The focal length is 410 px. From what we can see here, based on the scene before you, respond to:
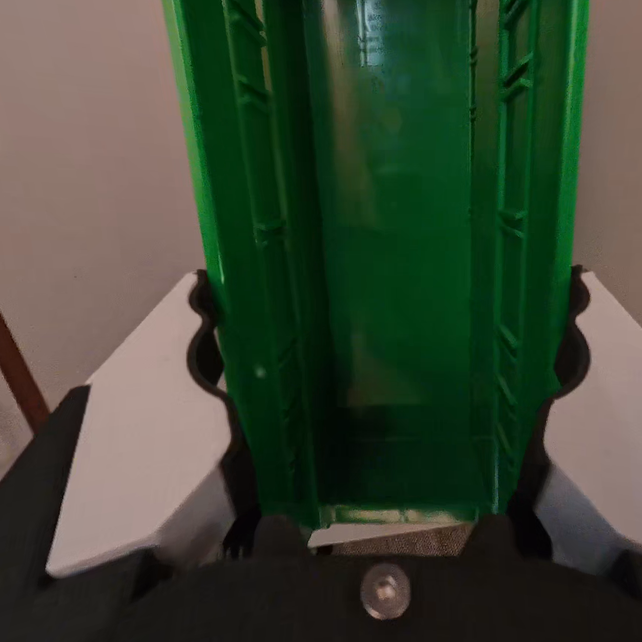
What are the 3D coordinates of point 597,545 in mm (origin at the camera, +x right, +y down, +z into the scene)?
(41, 33, 56)

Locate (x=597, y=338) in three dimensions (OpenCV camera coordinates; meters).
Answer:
(0.064, 0.004, 0.086)

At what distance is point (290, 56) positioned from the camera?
6.81 inches

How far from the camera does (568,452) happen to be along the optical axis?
6.4 centimetres

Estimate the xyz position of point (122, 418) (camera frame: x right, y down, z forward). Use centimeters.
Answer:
(-3.5, 1.8, 8.4)

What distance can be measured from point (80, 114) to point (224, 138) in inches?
6.80

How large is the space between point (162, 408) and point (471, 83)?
185mm

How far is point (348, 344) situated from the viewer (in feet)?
0.75

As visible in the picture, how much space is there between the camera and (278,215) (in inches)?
6.50

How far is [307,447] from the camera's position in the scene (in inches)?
7.52

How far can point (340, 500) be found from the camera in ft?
0.69

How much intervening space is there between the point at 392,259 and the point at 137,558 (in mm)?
172

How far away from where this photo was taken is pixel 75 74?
25.0 centimetres

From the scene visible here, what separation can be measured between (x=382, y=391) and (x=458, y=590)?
7.22 inches

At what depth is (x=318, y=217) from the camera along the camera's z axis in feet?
0.68

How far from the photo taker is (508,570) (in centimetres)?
4.9
